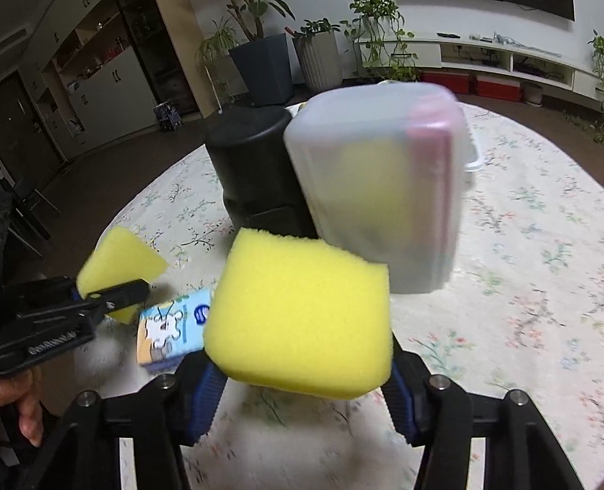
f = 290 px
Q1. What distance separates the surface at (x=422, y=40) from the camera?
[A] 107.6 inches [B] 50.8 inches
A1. [B] 50.8 inches

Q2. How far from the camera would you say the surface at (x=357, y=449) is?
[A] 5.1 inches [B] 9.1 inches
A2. [A] 5.1 inches

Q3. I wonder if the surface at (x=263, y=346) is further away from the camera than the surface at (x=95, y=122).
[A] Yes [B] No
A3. [B] No

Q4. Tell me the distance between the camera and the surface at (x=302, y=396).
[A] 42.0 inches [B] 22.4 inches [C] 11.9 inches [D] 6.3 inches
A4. [D] 6.3 inches

